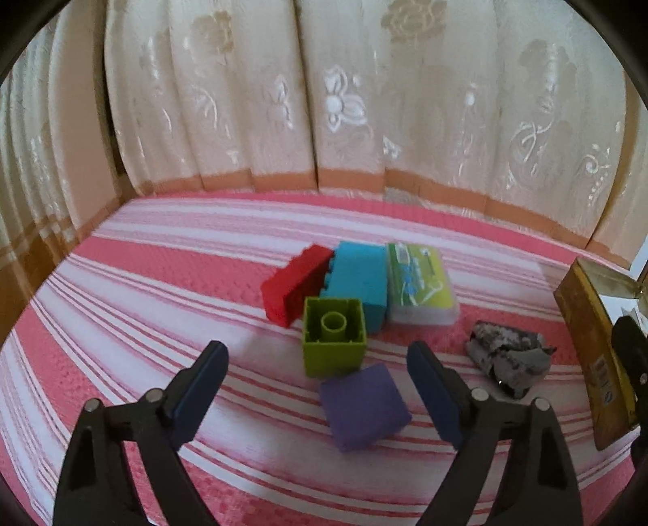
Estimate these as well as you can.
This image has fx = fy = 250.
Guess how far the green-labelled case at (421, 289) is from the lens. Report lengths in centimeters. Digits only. 16.3
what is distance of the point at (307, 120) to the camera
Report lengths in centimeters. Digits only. 26.1
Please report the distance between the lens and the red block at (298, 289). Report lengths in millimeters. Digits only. 161
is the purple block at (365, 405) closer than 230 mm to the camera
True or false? true
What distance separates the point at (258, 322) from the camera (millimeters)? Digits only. 176
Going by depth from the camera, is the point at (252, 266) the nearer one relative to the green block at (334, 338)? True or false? false
